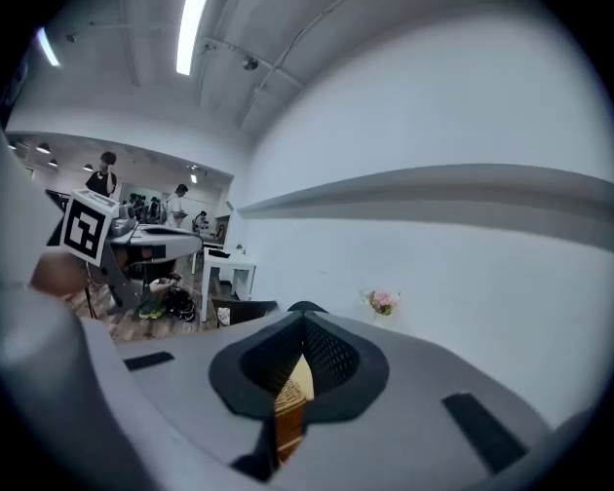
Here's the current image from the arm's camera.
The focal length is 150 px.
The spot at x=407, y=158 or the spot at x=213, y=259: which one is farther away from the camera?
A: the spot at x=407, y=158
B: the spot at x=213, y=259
B
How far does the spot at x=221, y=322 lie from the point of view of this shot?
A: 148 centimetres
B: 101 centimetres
B
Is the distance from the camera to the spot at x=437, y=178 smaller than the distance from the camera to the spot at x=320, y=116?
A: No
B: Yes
B
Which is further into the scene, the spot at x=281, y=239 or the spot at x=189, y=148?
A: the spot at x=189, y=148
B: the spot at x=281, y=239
A
